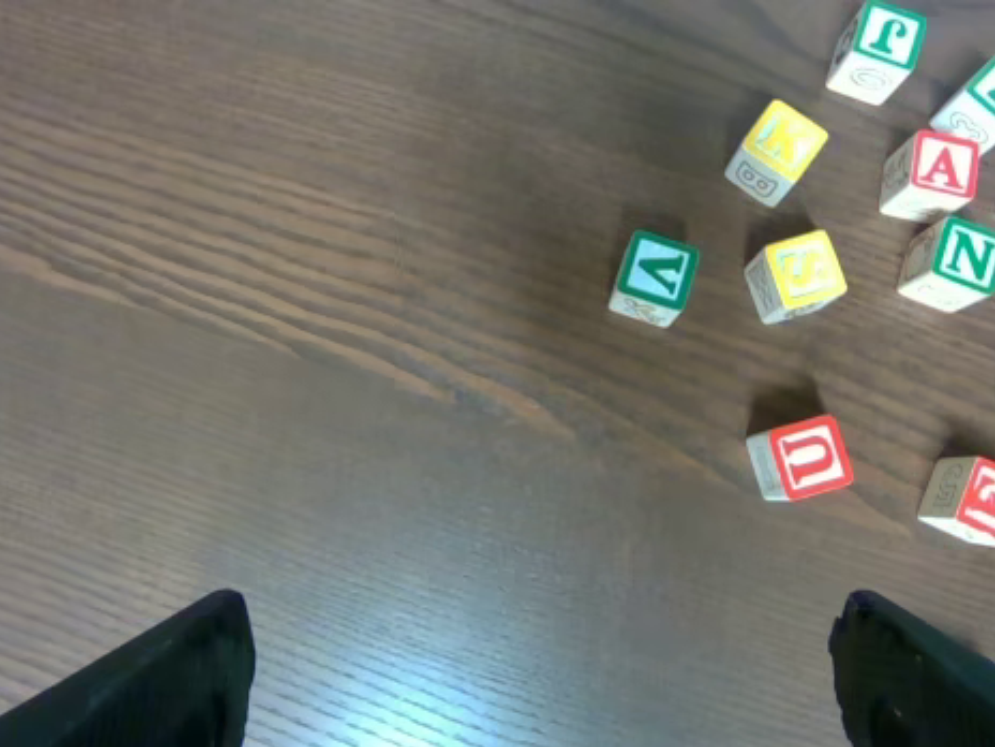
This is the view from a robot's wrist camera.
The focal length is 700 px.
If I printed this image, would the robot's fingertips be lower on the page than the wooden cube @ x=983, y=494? Yes.
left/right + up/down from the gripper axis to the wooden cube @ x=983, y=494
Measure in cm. Right: 19 cm, down: 10 cm.
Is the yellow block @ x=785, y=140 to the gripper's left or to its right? Right.
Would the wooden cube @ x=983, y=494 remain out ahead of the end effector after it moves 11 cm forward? Yes.
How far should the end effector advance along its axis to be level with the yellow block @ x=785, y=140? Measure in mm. 258 mm.
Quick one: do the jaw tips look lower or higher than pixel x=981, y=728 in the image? Higher.
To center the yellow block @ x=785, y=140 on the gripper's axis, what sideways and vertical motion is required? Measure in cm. Right: 11 cm, up: 3 cm.
